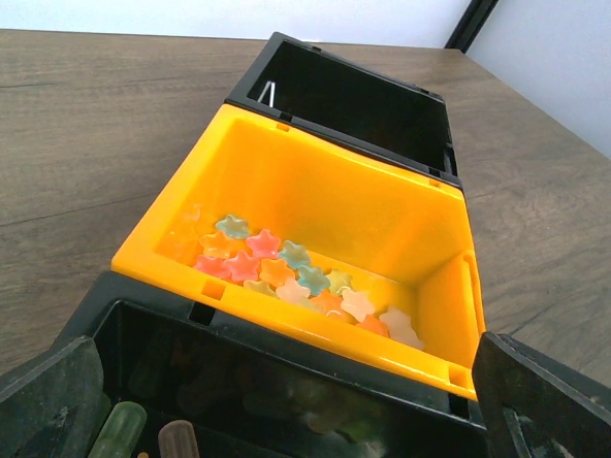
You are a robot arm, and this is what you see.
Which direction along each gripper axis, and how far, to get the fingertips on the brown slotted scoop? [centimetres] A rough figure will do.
left 4cm; down 8cm; forward 4cm

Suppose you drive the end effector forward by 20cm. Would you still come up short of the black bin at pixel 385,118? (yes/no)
yes

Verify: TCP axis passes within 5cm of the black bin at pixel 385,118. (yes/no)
no

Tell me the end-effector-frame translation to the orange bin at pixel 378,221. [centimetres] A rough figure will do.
right 5cm; down 3cm; forward 14cm

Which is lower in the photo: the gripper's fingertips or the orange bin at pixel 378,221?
the gripper's fingertips

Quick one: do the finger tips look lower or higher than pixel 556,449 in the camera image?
higher

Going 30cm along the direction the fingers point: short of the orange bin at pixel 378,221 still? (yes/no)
no

